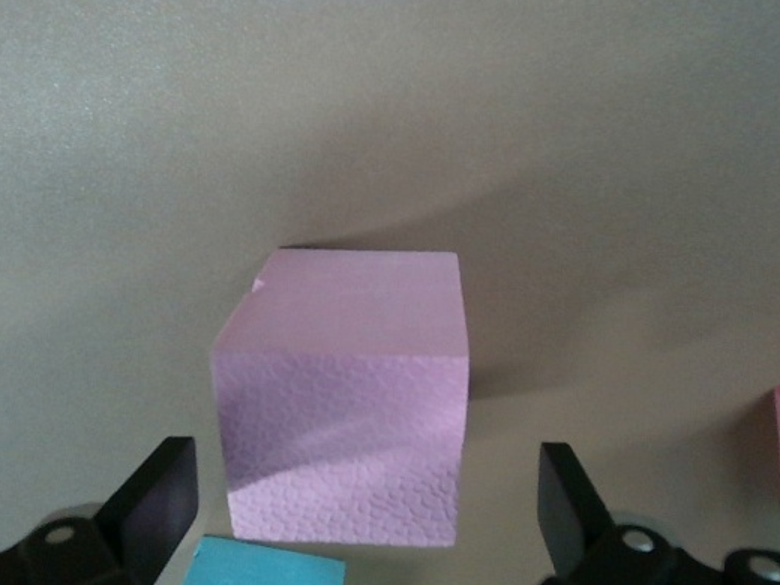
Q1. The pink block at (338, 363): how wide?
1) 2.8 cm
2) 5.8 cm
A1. 2) 5.8 cm

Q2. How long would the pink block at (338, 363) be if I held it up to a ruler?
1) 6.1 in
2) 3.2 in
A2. 2) 3.2 in

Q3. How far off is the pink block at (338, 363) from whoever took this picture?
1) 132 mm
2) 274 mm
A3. 1) 132 mm

